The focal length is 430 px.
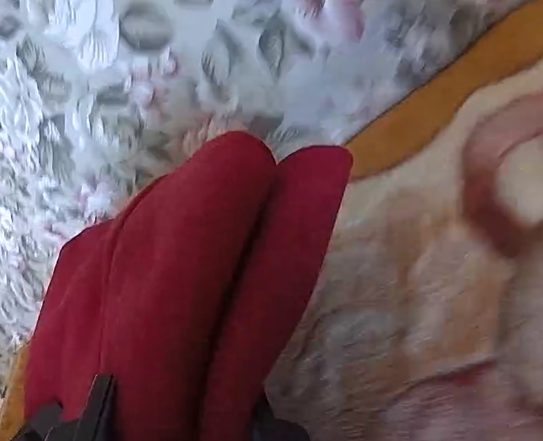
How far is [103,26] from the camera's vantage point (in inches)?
12.00

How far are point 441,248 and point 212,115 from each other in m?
0.201

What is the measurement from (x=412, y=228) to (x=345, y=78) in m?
0.121

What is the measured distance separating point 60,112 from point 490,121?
0.357 metres

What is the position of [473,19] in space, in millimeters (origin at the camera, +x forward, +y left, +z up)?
(221, -130, 123)

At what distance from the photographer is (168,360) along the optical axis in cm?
11.2

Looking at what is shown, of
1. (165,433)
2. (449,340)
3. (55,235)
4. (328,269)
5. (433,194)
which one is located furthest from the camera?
(55,235)

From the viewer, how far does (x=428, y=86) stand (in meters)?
0.252

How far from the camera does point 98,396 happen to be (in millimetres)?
101

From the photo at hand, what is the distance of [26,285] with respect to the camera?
562 mm

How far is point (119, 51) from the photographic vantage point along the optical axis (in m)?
0.311

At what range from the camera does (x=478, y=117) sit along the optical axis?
0.658 ft

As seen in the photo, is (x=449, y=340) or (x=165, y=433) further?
(x=449, y=340)

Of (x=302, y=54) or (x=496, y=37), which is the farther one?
(x=302, y=54)

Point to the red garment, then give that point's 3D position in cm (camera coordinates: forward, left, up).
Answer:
(205, 271), at (12.4, 1.9, -1.5)

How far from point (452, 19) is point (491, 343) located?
18.9cm

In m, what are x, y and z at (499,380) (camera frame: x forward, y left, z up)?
(0.127, -0.083, -0.050)

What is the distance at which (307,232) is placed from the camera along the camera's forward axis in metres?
0.134
